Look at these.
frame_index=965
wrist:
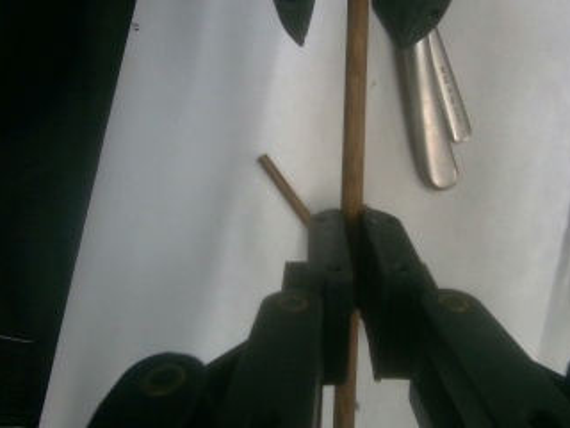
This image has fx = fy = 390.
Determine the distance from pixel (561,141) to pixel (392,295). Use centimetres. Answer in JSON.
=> {"estimate_cm": 20.1}
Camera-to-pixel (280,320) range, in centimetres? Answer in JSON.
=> {"estimate_cm": 6.3}
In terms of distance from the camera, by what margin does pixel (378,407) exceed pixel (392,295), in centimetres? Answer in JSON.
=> {"estimate_cm": 12.4}
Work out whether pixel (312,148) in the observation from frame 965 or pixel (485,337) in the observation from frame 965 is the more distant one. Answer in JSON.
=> {"estimate": "pixel (312,148) in the observation from frame 965"}
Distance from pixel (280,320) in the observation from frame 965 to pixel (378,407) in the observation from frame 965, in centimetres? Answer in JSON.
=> {"estimate_cm": 15.7}
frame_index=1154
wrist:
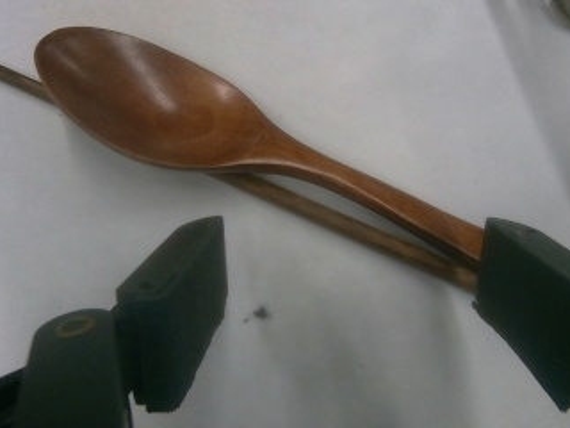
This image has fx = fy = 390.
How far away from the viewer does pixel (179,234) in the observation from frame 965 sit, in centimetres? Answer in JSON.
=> {"estimate_cm": 16.5}
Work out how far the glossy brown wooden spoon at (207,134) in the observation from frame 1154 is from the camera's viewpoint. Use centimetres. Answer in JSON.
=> {"estimate_cm": 11.4}
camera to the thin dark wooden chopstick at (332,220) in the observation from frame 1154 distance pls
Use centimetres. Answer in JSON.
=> {"estimate_cm": 12.2}
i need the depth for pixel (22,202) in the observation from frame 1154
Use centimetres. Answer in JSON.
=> {"estimate_cm": 12.8}
